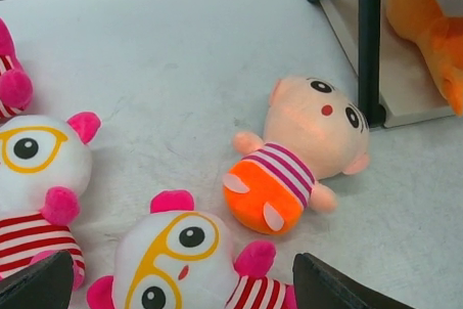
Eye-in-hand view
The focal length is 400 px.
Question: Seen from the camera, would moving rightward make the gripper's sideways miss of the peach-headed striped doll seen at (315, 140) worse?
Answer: no

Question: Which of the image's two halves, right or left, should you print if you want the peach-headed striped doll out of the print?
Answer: left

